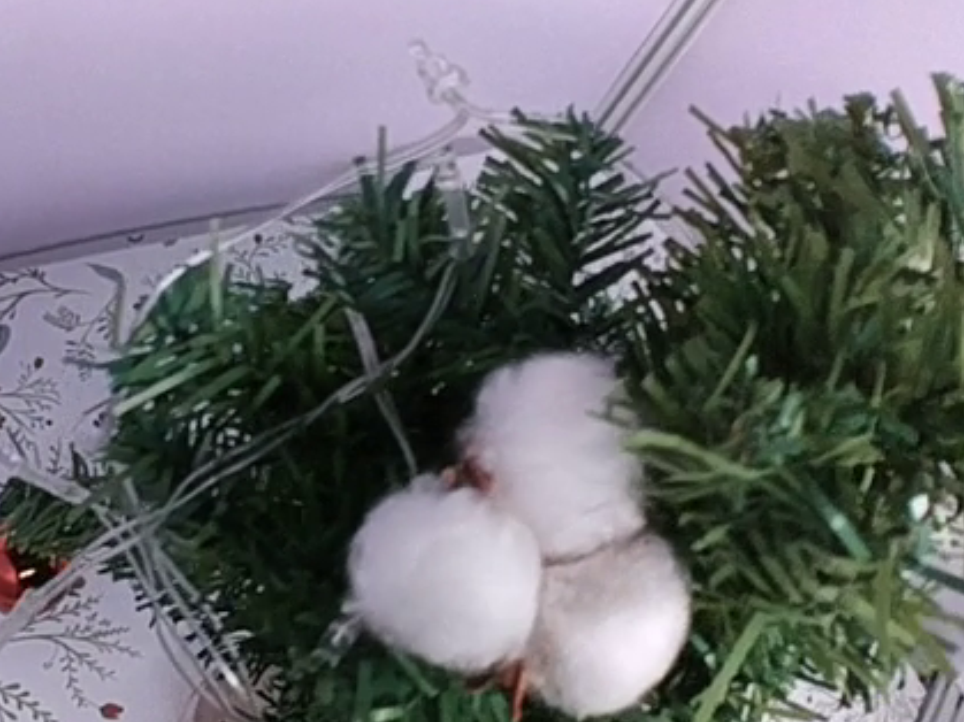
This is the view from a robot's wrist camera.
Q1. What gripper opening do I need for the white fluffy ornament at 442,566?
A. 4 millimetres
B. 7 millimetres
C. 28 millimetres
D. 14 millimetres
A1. C

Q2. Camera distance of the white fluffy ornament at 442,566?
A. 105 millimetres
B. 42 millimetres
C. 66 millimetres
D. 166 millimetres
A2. A

